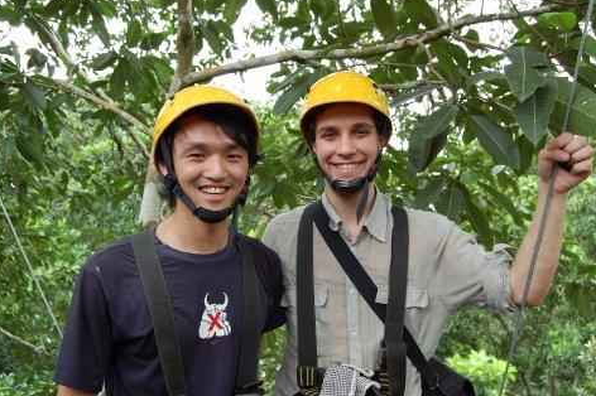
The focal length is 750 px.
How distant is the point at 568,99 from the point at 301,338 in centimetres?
81

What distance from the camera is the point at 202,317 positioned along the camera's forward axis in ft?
5.25

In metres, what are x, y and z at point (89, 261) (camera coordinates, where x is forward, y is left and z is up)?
(1.57, 0.44, -0.13)

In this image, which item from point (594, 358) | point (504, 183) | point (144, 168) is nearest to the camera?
point (504, 183)

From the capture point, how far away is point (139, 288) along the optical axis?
1575mm

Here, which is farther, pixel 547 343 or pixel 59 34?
pixel 547 343

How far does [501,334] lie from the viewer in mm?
10822

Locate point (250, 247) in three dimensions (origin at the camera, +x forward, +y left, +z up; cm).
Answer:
(175, 11, -12)

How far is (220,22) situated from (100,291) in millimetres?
1928

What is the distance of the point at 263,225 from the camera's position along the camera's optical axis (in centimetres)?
388

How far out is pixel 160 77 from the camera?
9.65 ft

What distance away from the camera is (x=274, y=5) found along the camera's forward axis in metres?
2.69

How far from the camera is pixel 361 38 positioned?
3.29 metres

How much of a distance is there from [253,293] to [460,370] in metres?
4.33

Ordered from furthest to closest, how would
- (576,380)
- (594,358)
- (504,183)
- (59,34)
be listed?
(576,380)
(594,358)
(59,34)
(504,183)

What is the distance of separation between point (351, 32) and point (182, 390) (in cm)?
168

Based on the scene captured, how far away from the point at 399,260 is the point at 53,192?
322 centimetres

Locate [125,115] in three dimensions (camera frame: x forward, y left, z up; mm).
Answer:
(2987, 685, 329)

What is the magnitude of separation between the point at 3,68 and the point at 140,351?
55.0 inches

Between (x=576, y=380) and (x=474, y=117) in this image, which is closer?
(x=474, y=117)

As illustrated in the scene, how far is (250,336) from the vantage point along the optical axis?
164 cm

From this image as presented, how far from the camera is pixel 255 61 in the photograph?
8.77ft

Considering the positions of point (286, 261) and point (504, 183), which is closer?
point (286, 261)
